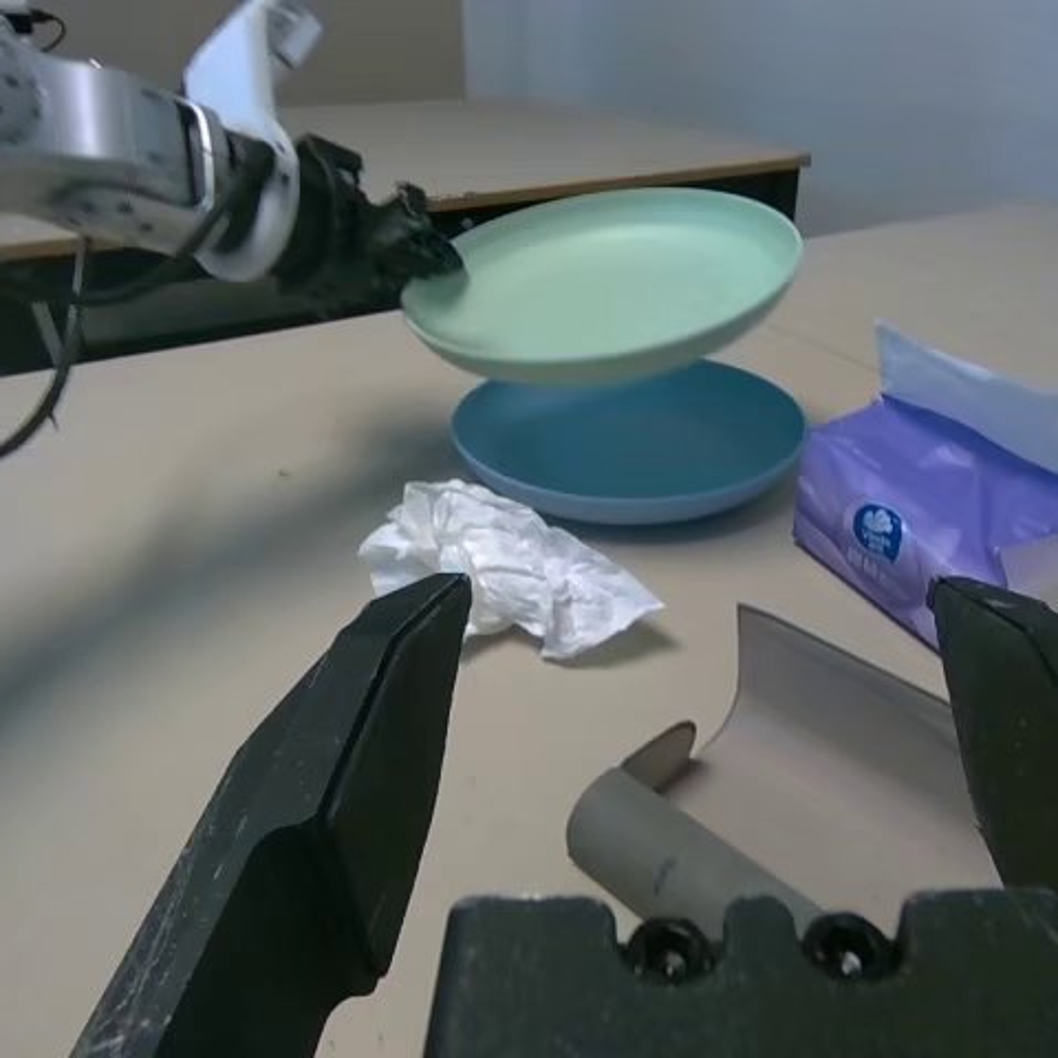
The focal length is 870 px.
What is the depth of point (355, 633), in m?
0.101
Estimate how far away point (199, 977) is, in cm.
6.4
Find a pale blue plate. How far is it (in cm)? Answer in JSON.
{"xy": [677, 446], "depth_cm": 48.0}
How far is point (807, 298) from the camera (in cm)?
74.2
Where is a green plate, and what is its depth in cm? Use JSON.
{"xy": [620, 285], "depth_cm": 45.5}
